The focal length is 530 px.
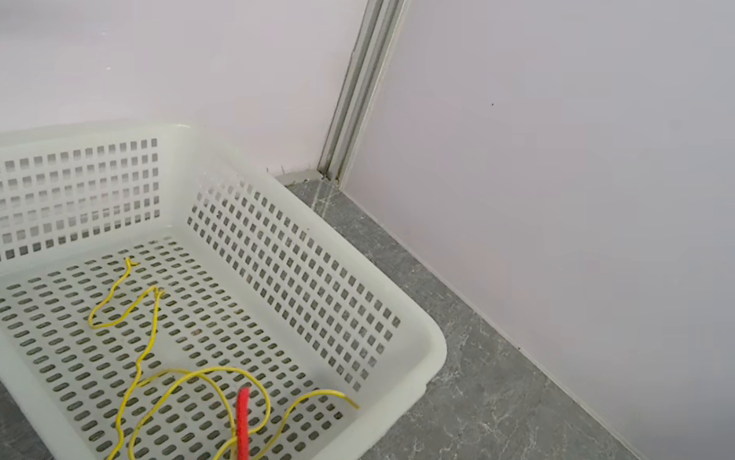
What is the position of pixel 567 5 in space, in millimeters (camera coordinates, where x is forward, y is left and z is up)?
(564, -209, 216)

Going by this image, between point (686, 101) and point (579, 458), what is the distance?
33.9cm

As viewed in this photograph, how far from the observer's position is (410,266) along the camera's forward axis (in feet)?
2.181

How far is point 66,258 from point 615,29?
56.1cm

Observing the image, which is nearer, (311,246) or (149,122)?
(311,246)

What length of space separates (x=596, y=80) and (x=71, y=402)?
0.552 m

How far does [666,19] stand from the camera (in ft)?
1.679

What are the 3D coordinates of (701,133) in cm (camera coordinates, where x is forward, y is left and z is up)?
(50.9, -31.9, 8.5)

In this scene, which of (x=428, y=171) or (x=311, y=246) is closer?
(x=311, y=246)

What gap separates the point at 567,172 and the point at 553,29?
0.143 m

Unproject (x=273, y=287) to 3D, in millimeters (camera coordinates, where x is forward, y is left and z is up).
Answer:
(497, 88, -52)

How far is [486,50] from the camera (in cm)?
62.9

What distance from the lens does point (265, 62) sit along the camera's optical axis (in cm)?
62.8

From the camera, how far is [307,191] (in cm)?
72.0

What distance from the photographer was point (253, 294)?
50.6 cm

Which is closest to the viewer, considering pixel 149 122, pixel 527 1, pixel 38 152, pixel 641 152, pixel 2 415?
pixel 2 415

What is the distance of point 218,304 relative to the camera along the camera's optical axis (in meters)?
0.492

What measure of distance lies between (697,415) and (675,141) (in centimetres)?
27.2

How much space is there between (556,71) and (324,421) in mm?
418

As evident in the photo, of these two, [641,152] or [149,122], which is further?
[641,152]

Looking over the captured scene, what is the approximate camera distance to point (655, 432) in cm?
58.6

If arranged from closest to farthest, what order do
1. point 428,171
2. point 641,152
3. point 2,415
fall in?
point 2,415
point 641,152
point 428,171

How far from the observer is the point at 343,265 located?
1.495 feet
